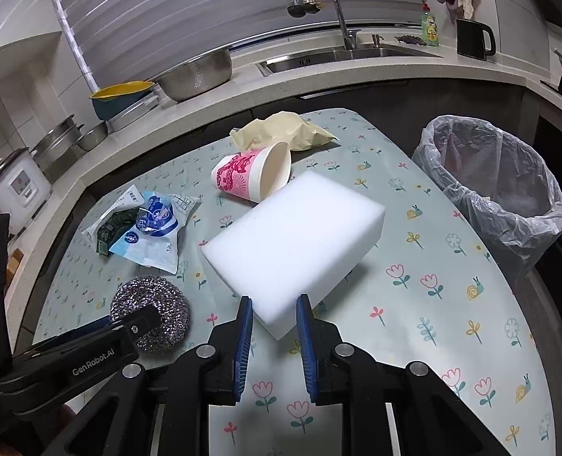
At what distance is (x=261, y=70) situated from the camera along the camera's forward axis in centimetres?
65.1

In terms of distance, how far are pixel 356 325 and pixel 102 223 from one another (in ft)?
1.11

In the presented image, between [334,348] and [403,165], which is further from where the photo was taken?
[403,165]

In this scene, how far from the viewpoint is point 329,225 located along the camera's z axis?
5.53 inches

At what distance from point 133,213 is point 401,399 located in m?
0.39

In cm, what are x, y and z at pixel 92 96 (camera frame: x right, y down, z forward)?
(-72.1, -52.7, 64.1)

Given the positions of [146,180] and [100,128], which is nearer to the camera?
[146,180]

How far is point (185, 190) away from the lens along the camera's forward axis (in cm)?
36.7

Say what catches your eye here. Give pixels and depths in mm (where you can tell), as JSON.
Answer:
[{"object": "white sponge", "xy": [294, 246], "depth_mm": 136}, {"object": "lined bin", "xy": [492, 186]}]

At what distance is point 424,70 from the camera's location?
17.69 inches

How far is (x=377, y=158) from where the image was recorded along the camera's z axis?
294 millimetres

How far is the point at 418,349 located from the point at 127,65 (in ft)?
4.30

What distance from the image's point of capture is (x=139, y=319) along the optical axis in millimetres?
144

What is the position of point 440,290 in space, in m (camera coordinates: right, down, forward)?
(0.125, 0.047, 0.159)

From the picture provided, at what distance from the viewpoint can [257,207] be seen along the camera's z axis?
163 mm

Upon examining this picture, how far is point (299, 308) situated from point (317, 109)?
1.721ft

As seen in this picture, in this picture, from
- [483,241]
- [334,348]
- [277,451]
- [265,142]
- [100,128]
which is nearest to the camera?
[334,348]

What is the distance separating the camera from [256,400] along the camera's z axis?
14.2 cm
